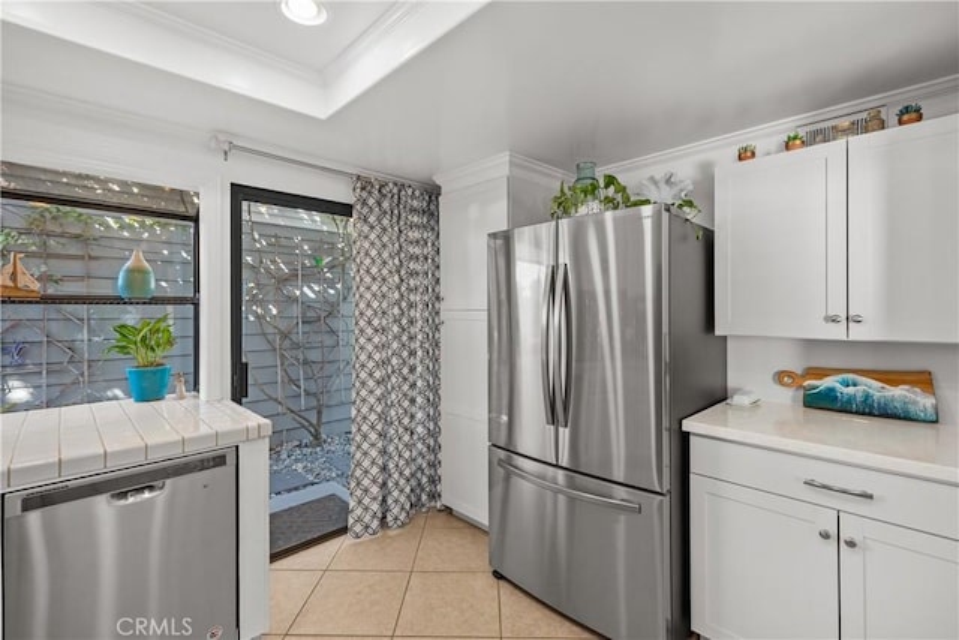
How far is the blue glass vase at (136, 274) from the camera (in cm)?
228.3
